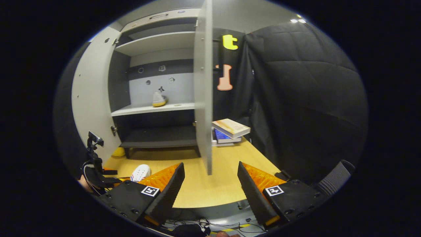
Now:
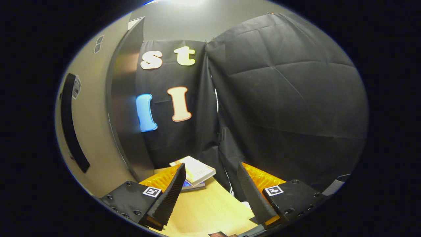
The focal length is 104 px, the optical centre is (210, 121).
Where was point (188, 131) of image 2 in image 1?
[228, 99]
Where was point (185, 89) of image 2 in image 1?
[229, 67]
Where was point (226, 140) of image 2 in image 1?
[256, 113]
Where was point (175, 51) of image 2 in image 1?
[221, 37]
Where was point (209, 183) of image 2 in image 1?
[242, 141]
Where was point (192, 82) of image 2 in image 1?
[235, 62]
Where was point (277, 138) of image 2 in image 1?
[297, 112]
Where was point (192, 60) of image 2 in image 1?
[235, 46]
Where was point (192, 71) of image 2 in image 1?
[235, 54]
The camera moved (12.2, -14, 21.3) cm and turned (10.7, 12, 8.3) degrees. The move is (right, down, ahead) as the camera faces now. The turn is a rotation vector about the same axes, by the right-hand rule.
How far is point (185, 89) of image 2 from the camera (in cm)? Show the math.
Match in image 1: (229, 67)
Lens distortion: too large to triangulate
Estimated depth: about 80.4 cm
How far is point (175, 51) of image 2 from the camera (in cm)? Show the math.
Match in image 1: (221, 37)
Lens distortion: too large to triangulate
Estimated depth: about 73.5 cm
